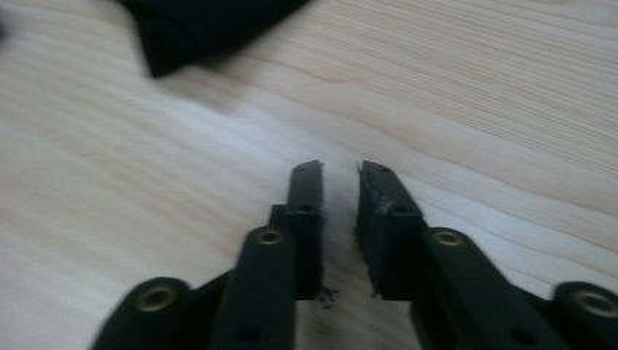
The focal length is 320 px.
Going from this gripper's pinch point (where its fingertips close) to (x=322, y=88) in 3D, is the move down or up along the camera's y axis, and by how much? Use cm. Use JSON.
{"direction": "up", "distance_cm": 4.3}

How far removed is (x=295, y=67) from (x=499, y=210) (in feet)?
0.33

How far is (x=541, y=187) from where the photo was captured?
11.8 centimetres

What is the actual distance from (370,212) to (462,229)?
1.96 inches

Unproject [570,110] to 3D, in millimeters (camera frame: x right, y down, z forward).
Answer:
(110, -27, 132)

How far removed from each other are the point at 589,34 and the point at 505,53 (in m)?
0.04

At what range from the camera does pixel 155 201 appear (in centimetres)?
11.5

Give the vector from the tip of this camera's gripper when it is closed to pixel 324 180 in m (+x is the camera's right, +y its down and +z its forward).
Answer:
(-0.003, -0.004, 0.007)

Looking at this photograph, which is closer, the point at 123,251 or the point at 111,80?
the point at 123,251

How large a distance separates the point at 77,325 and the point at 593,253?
0.567 feet

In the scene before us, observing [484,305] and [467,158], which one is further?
[467,158]

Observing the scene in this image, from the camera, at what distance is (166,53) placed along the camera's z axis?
13.4 cm

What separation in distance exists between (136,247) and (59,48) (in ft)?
0.34

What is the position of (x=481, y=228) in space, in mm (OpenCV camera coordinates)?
(62, 19, 112)

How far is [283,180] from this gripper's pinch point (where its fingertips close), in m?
0.02

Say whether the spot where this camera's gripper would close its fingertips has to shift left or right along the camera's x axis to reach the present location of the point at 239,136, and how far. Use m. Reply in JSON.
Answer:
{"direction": "left", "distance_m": 0.036}

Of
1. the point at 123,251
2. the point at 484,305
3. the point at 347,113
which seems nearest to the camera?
the point at 484,305

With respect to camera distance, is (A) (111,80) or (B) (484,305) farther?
(A) (111,80)

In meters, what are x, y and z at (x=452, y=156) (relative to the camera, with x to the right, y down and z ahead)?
(0.056, -0.007, 0.123)

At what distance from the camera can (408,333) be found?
99 mm

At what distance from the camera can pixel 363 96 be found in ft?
0.44

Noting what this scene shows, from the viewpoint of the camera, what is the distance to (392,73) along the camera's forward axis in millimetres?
139

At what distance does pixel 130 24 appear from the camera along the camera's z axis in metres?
0.15

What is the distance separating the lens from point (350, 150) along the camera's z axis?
124mm

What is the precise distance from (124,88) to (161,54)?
21 mm

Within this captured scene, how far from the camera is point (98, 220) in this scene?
112mm

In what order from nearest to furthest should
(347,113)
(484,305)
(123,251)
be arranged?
(484,305)
(123,251)
(347,113)
